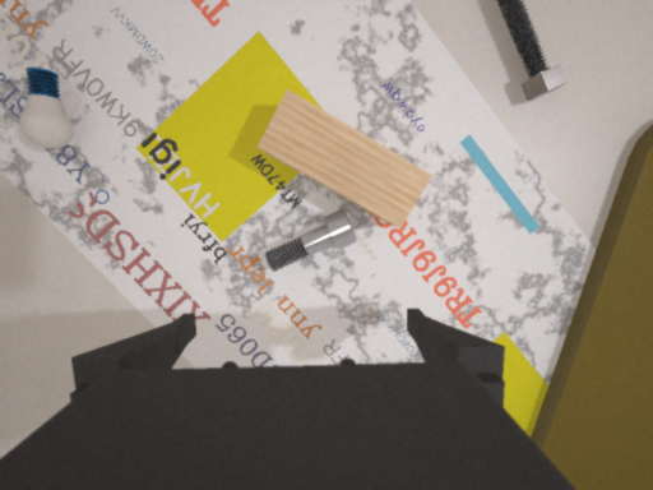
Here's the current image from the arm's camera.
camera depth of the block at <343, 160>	14.4 centimetres.
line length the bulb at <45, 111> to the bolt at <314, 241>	13.6 centimetres.
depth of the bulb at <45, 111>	14.9 centimetres.
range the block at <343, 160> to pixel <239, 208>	6.3 centimetres.
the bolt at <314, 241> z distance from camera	16.0 centimetres.
